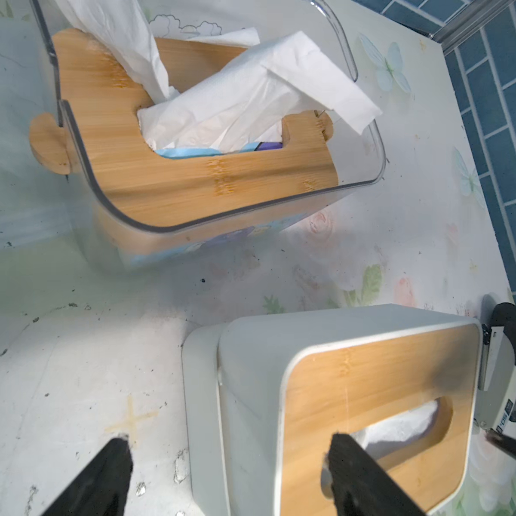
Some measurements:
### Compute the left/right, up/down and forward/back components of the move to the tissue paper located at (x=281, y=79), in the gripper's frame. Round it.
0.02m to the right, 0.10m up, 0.09m forward

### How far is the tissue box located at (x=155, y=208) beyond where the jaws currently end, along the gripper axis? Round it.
0.08m

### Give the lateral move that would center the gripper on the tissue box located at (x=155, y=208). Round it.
0.04m to the left

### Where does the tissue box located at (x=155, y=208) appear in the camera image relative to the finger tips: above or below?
above

